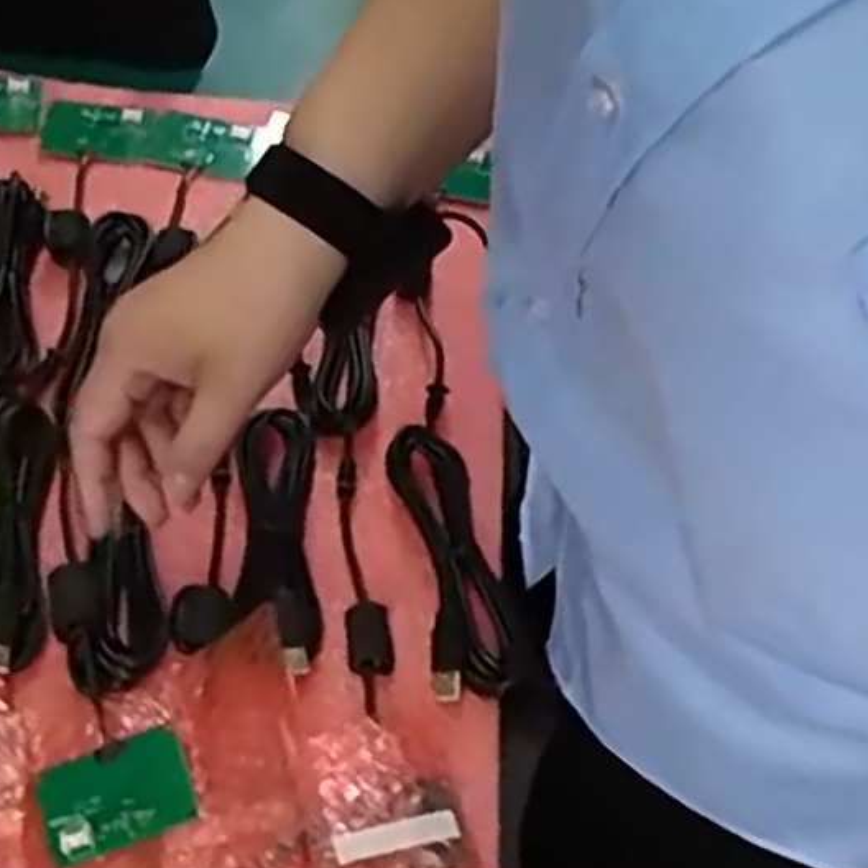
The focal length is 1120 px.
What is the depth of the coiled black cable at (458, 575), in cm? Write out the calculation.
Edge pixels: (418, 424), (483, 697)
Real span ~ 14.2 cm
Span in pixels = sqrt((483 - 418)**2 + (697 - 424)**2) = 281 px
Distance = focal length * real span / span in pixels = 1120 * 14.2 / 281 = 56.6 cm
